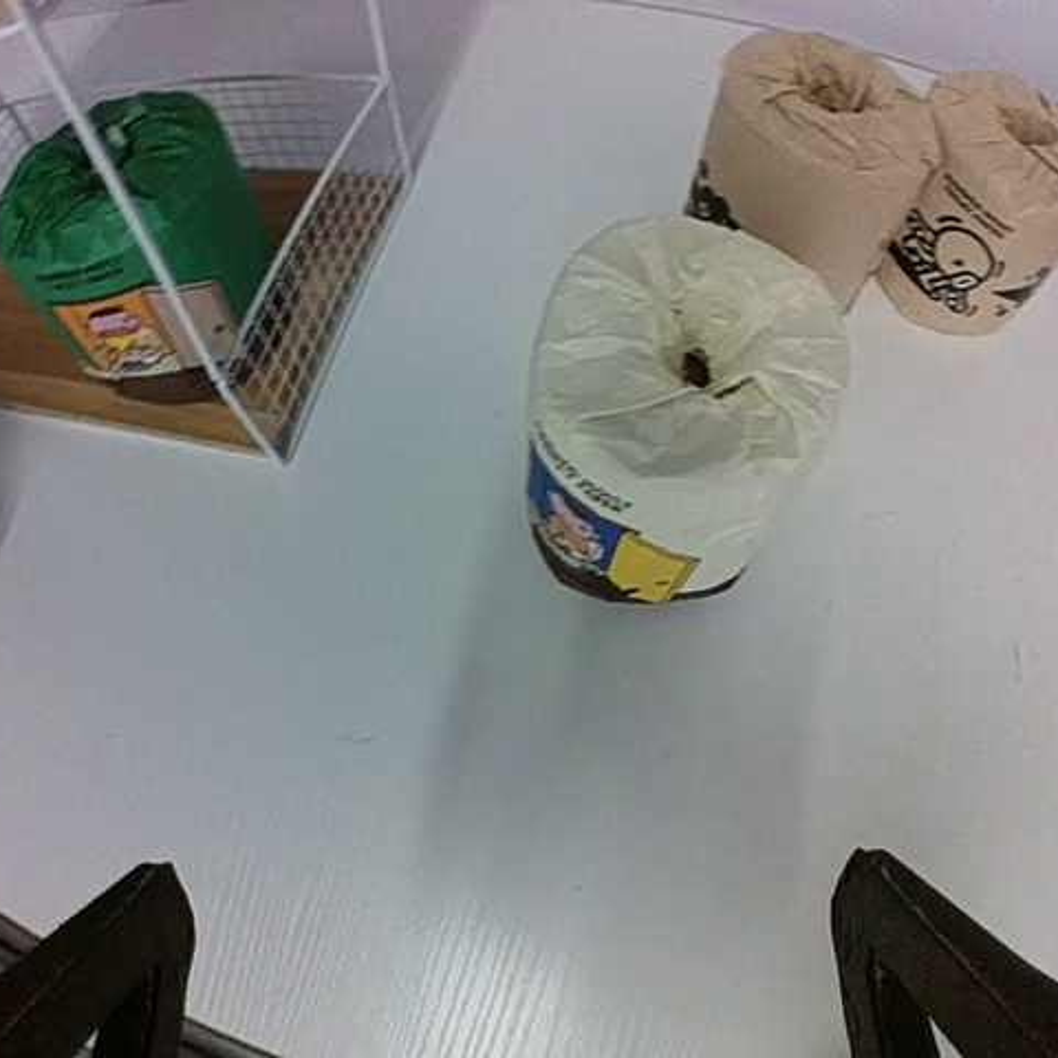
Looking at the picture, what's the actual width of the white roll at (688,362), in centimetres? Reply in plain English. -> The white roll at (688,362) measures 9.2 centimetres across.
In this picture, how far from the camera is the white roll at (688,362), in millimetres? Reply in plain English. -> From the viewpoint of this photo, the white roll at (688,362) is 257 millimetres away.
